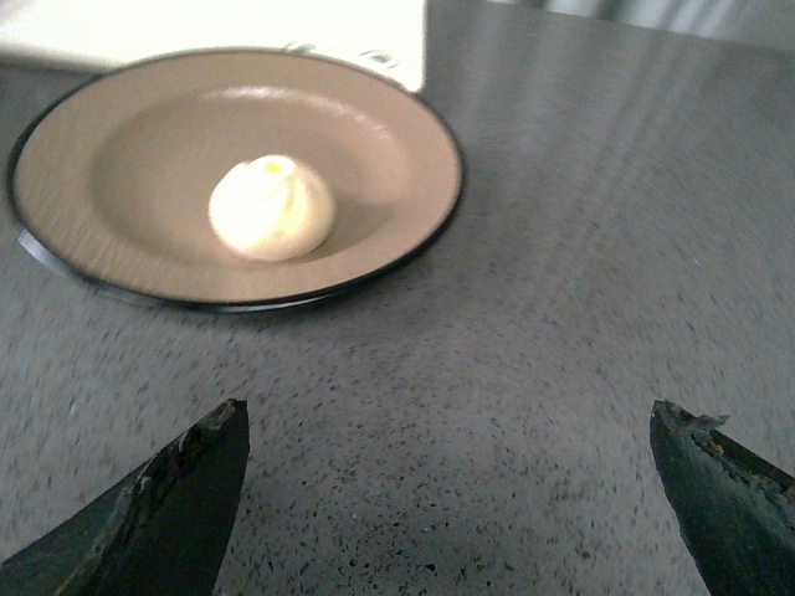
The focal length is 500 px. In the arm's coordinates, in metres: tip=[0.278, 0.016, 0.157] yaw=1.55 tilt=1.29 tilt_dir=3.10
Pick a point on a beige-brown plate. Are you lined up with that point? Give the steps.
Beige-brown plate: at (117, 173)
Where the gripper would land, going straight down: (393, 572)
Gap right in the picture ≈ -0.149 m
Gap up in the picture ≈ 0.168 m
Picture right, in the arm's axes = (cos(yaw), sin(yaw)) = (cos(1.55), sin(1.55)) = (0.021, 1.000)
Picture up, in the arm's axes = (-sin(yaw), cos(yaw)) = (-1.000, 0.021)
Move = gap right × picture right + gap up × picture up = -0.149 × (0.021, 1.000) + 0.168 × (-1.000, 0.021) = (-0.171, -0.145) m
Goal = tip + move = (0.278, 0.016) + (-0.171, -0.145) = (0.107, -0.129) m
Length of the move = √((-0.171)² + (-0.145)²) = 0.224 m
Lined up (within 0.02 m)? 0.224 ≥ 0.02, so no
